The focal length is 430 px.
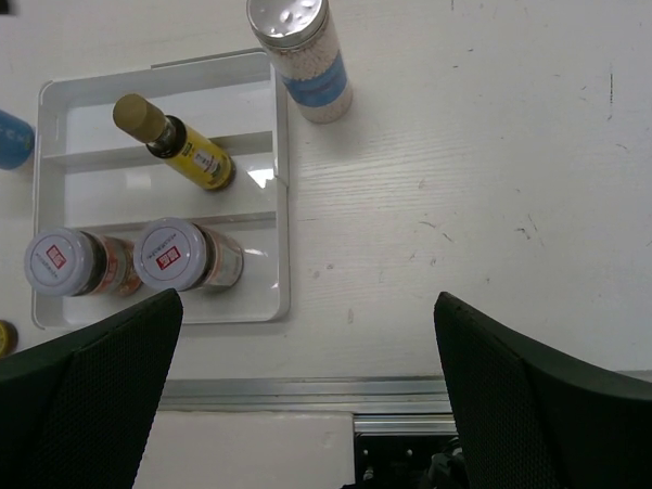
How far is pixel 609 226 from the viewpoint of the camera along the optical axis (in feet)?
1.231

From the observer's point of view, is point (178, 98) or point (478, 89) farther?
point (178, 98)

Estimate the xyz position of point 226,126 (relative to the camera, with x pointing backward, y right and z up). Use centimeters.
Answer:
(-45.5, -10.6, 12.6)

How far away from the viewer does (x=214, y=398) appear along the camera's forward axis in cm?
42.3

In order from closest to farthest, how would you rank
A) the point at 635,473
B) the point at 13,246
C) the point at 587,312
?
the point at 635,473 → the point at 587,312 → the point at 13,246

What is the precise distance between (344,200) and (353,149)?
5.3 cm

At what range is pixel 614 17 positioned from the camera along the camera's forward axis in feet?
1.307

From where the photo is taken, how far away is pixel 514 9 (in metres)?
0.418

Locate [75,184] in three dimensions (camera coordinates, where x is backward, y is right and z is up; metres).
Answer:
(-0.478, -0.284, 0.068)

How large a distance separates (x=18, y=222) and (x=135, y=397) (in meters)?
0.494

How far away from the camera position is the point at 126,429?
11.0 centimetres

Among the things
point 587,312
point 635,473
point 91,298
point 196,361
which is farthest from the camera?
point 91,298

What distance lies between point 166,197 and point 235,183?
0.080 metres

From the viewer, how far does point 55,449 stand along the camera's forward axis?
0.082 meters

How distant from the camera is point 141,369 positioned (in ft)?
0.391

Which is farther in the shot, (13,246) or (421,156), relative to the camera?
(13,246)

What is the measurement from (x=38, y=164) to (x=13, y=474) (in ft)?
1.549

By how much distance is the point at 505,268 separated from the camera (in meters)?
0.387

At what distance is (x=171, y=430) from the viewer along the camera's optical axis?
420mm

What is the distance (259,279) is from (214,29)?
0.943 ft

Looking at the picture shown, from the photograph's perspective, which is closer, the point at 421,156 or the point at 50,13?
the point at 421,156

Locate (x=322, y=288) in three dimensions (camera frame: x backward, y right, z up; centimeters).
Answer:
(-41.7, -0.3, -4.4)

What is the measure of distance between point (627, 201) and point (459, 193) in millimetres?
145
